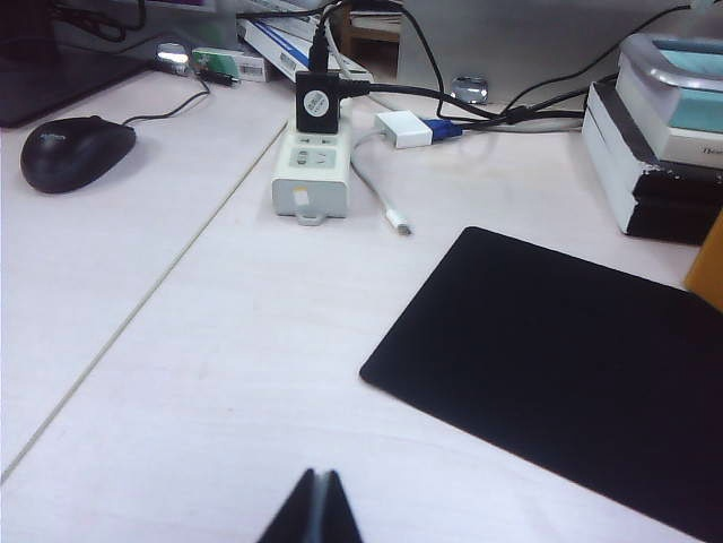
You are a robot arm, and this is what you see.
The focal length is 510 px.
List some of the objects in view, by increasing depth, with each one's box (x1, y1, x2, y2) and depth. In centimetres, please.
- black mouse pad: [360, 227, 723, 541], 27.7 cm
- white power strip: [272, 100, 352, 225], 37.5 cm
- black computer mouse: [20, 117, 136, 193], 40.0 cm
- black power adapter: [296, 71, 340, 133], 42.3 cm
- white display adapter: [375, 111, 433, 148], 51.0 cm
- black cable: [368, 84, 499, 119], 53.0 cm
- black cable: [458, 110, 584, 131], 54.4 cm
- white and green box: [192, 44, 272, 81], 62.7 cm

